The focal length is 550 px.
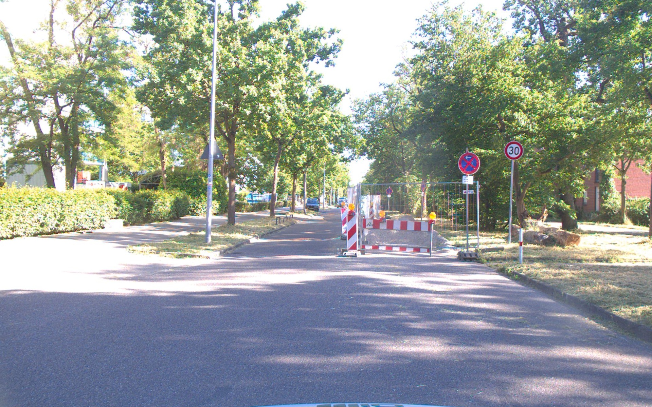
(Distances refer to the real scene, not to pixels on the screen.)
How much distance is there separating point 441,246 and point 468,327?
368 inches

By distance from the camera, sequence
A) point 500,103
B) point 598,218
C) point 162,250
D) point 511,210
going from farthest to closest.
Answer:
1. point 598,218
2. point 511,210
3. point 500,103
4. point 162,250

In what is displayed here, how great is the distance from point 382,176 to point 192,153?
1310 inches

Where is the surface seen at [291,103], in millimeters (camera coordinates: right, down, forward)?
(-1818, -4174, 24792)

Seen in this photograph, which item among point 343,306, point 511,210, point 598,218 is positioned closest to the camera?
point 343,306

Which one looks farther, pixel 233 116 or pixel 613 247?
pixel 233 116

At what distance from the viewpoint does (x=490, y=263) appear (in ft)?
46.6

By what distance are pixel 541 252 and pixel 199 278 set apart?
9.47m

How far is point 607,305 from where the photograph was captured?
7.79 m

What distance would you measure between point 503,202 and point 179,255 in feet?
59.0

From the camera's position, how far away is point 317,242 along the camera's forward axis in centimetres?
2085

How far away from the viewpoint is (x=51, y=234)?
759 inches

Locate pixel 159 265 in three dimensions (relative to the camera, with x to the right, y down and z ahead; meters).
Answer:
(-4.22, 1.53, 13.44)

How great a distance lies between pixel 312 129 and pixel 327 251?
24.8 meters

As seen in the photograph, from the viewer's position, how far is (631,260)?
1468 cm

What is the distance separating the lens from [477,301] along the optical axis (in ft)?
28.4

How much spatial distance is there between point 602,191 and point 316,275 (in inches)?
1538

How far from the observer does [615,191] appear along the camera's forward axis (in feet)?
142

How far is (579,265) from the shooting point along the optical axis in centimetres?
1241

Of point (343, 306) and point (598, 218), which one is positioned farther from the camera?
point (598, 218)

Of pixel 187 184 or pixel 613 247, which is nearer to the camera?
pixel 613 247

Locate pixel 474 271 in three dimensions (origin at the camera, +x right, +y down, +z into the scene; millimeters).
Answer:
(3301, 1560, 12624)

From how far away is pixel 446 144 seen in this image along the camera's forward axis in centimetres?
2702
